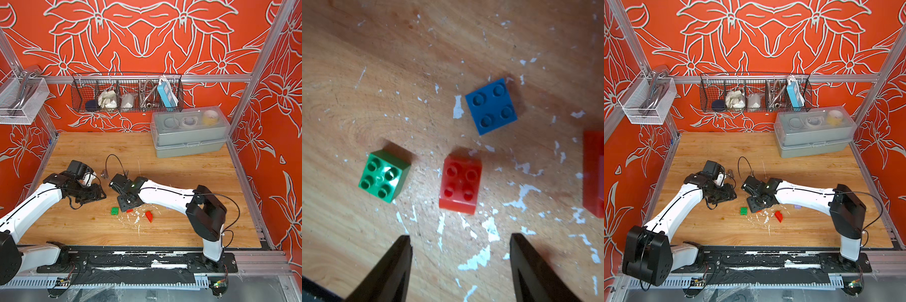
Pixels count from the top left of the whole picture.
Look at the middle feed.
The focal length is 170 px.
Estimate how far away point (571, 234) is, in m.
0.158
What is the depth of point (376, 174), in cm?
14.6
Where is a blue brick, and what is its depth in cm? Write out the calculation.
Location: (491, 106)
Edge pixels: (483, 87), (499, 127)
Span in pixels = √((499 - 483)² + (127 - 87)²) = 43 px
Real span ≈ 3.1 cm
Depth = focal length × real span / span in pixels = 170 × 3.1 / 43 = 12.3 cm
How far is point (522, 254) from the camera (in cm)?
8.1
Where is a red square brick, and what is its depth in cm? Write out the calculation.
Location: (461, 183)
Edge pixels: (442, 180), (479, 186)
Span in pixels = √((479 - 442)² + (186 - 180)²) = 37 px
Real span ≈ 3.1 cm
Depth = focal length × real span / span in pixels = 170 × 3.1 / 37 = 14.2 cm
